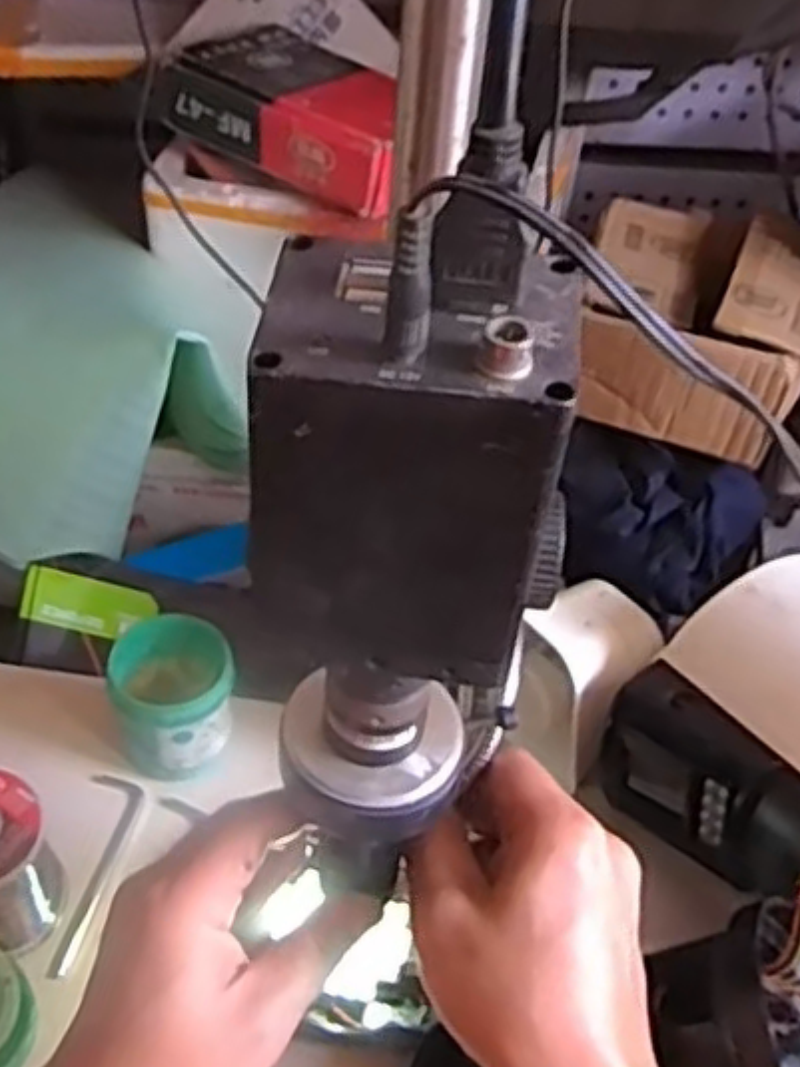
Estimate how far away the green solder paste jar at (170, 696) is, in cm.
59.4
